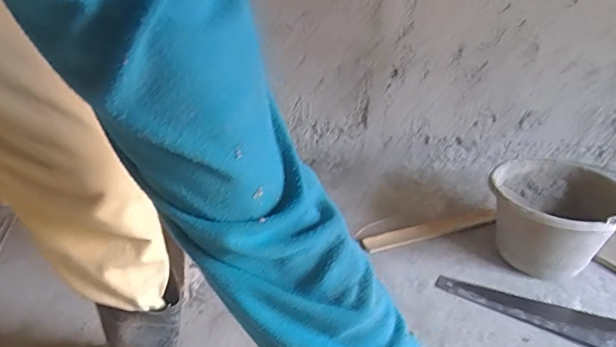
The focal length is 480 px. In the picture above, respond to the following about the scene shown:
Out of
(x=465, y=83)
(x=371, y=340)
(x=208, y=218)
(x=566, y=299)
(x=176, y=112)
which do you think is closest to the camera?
(x=176, y=112)

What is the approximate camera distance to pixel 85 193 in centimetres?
37.6

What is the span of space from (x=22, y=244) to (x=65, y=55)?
0.92 m

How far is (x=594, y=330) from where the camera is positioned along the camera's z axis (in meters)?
0.83

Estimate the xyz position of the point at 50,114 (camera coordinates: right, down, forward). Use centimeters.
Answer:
(-19.4, -4.4, 35.1)

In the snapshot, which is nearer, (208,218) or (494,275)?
(208,218)

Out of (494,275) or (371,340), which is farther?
(494,275)

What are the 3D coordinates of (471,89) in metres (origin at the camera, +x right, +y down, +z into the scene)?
(0.364, -0.186, 1.108)

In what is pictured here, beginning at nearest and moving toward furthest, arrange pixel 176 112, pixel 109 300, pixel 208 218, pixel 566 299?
pixel 176 112, pixel 208 218, pixel 109 300, pixel 566 299

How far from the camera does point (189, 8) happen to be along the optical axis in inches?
7.41

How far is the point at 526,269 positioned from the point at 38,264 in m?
0.95

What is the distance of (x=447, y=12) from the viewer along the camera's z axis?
102.6cm

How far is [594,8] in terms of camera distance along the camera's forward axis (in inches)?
39.71

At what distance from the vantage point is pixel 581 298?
2.916 ft

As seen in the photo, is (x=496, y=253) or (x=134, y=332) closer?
(x=134, y=332)

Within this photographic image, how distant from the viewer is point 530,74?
1081 millimetres

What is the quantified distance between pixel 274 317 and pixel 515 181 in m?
0.90

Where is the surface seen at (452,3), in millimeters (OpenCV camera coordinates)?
(292, -345, 1015)

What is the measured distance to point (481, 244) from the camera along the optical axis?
3.329 ft

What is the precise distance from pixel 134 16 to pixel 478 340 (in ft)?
2.63

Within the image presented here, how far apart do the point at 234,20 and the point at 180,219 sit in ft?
0.31

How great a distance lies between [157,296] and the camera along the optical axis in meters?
0.53

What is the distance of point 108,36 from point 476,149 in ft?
3.65
